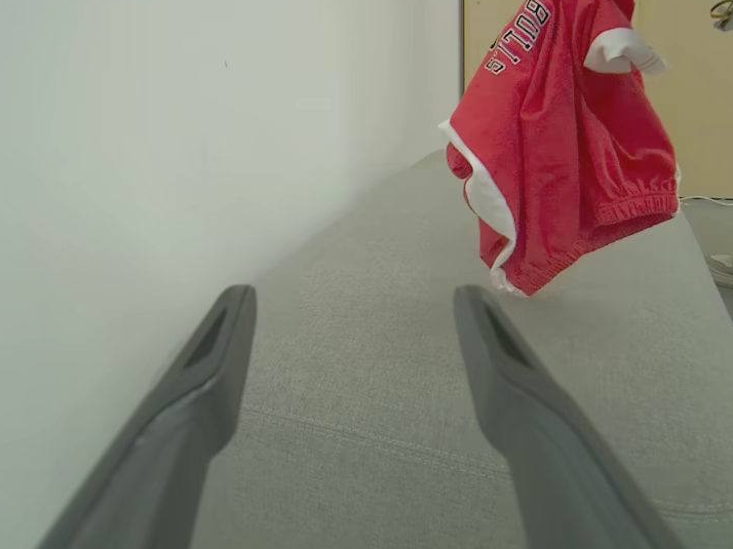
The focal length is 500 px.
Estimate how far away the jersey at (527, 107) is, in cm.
34.3
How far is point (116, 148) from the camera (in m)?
0.542
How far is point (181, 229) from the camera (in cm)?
64.8
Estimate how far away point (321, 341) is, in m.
0.455
